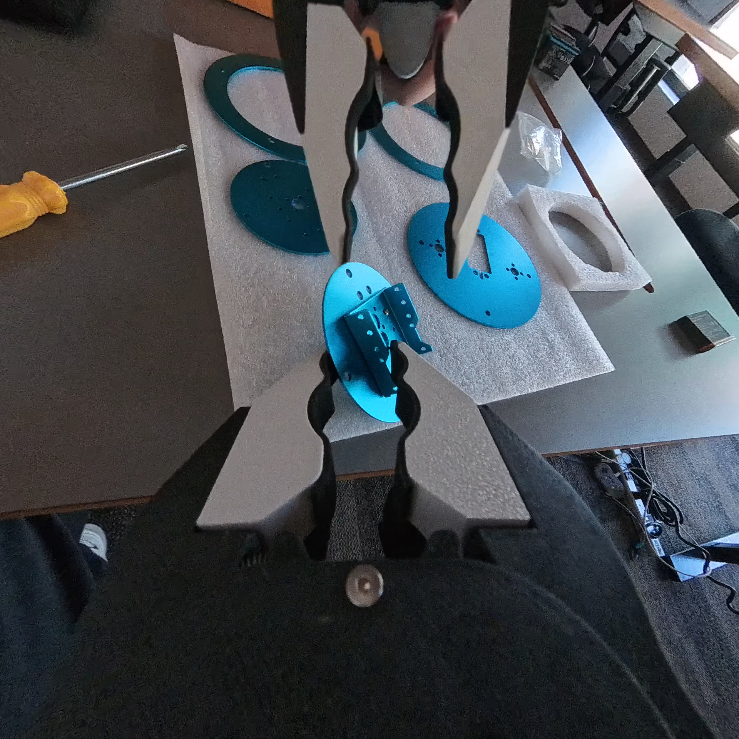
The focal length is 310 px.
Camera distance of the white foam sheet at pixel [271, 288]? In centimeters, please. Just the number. 17.2
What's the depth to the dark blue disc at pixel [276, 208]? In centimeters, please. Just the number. 19.3
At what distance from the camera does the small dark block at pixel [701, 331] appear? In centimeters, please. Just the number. 30.8
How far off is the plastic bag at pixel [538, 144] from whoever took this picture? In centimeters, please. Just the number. 35.0
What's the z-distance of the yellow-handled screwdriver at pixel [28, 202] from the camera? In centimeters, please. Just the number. 13.7
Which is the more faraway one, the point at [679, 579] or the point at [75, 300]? point at [679, 579]
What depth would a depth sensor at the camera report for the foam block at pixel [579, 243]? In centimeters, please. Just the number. 32.0
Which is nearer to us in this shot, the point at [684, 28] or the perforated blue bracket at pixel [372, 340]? perforated blue bracket at pixel [372, 340]
